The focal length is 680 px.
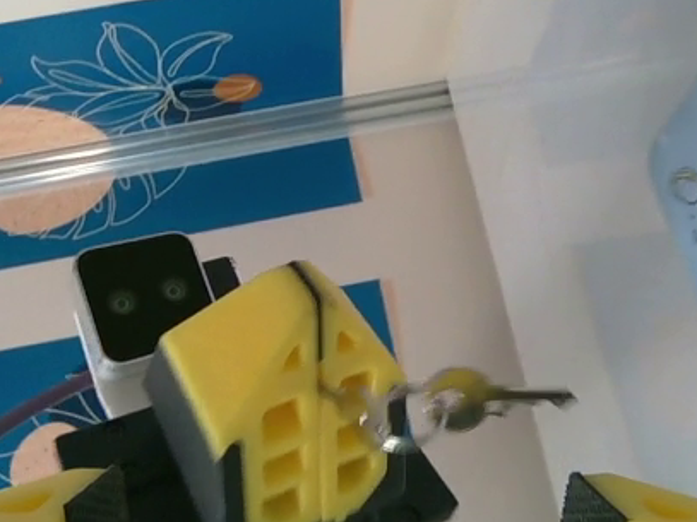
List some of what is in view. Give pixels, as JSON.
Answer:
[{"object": "key", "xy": [485, 399]}]

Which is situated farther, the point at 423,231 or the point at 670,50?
the point at 423,231

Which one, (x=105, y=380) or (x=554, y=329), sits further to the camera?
(x=554, y=329)

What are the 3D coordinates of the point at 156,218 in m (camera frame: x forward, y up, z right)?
(0.892, 0.057, -0.256)

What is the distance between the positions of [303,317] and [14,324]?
32.65 inches

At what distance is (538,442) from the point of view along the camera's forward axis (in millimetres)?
797

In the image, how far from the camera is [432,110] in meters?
0.92

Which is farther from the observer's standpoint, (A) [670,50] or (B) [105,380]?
(A) [670,50]

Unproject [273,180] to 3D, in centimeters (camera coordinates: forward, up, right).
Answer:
(90.5, 10.8, -10.2)

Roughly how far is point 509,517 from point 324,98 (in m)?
0.57

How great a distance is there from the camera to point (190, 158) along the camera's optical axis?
0.91 m

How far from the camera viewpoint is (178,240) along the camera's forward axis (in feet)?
0.78

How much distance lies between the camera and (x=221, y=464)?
0.462 feet

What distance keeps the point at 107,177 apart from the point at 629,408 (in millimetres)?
713

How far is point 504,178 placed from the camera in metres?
0.69

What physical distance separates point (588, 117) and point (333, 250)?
460mm

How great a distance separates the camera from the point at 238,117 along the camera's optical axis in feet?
2.94

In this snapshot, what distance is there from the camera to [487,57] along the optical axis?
66.4 cm
